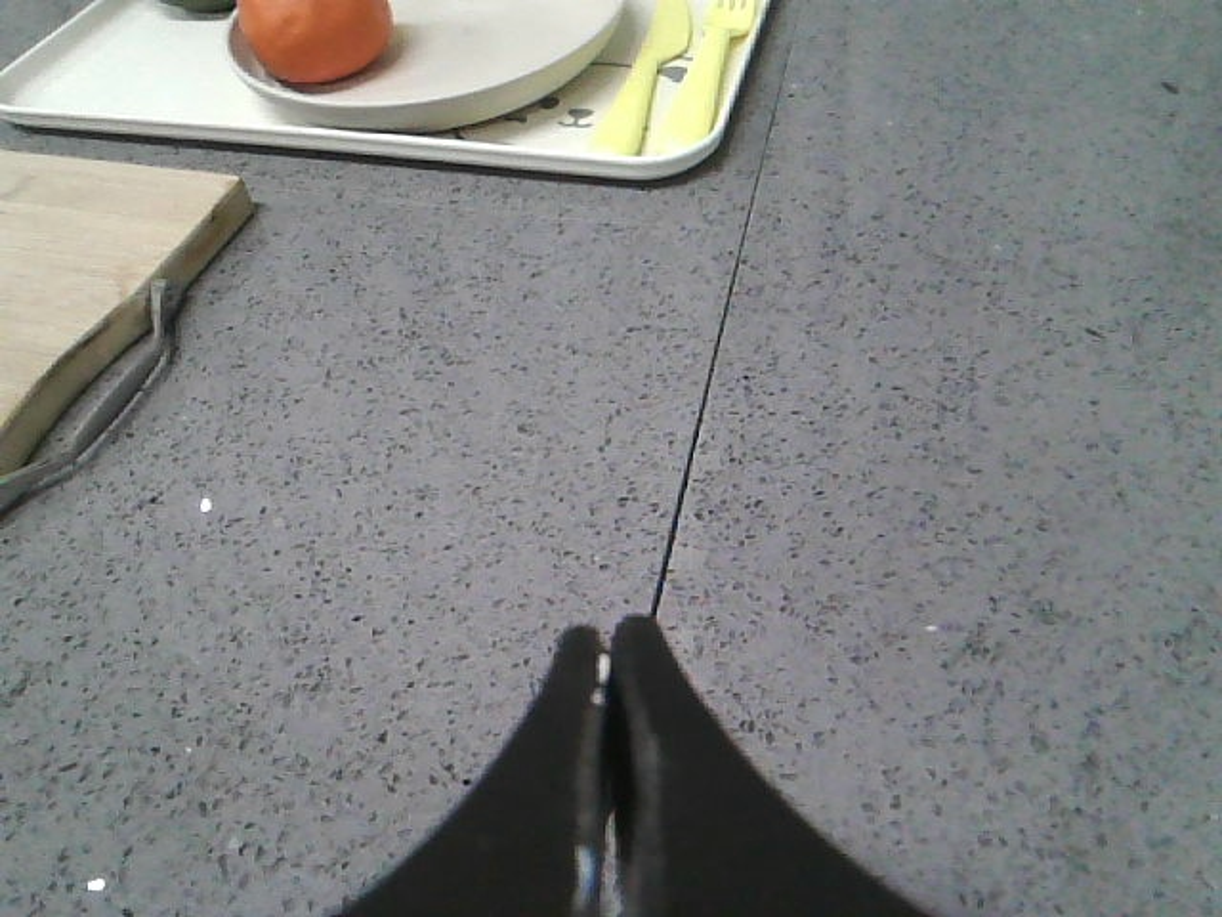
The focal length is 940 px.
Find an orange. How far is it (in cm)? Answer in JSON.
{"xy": [308, 39], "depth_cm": 44.1}
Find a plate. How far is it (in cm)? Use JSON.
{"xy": [464, 62], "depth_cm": 48.7}
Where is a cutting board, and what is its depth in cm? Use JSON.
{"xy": [90, 230], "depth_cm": 38.6}
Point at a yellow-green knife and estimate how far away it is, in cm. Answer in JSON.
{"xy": [621, 128], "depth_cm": 42.1}
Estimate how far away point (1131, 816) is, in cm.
21.9
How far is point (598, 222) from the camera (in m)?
0.388
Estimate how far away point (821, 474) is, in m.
0.291
